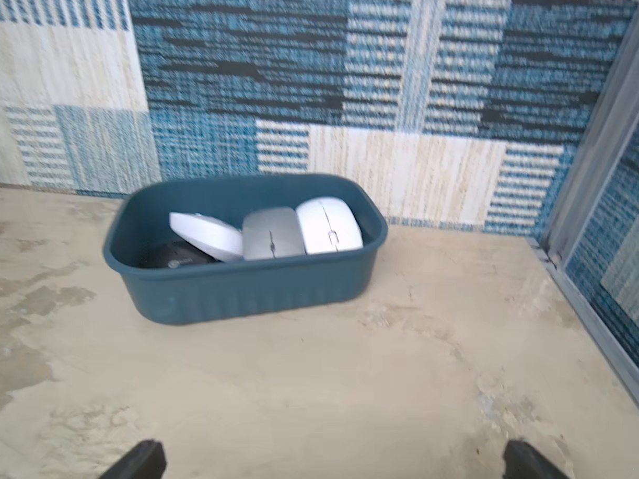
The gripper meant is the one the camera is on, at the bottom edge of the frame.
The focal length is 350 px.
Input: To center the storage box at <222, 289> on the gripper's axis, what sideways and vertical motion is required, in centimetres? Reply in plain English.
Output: Aligning the claw with the storage box at <222, 289> in the gripper's own frame takes 9.6 centimetres left and 6.3 centimetres down.
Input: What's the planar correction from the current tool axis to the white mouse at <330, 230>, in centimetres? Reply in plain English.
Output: The alignment correction needed for the white mouse at <330, 230> in the gripper's own frame is 0.6 centimetres left and 4.2 centimetres down.
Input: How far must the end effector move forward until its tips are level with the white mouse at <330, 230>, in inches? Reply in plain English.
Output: Counting only the direction the gripper points, the white mouse at <330, 230> is ahead of the jaw tips by 10.5 inches.
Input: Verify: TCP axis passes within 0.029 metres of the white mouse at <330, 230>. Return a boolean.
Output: false
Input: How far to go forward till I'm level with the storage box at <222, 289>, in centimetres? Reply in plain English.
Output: To be level with the storage box at <222, 289>, the gripper must still advance 19.3 centimetres.
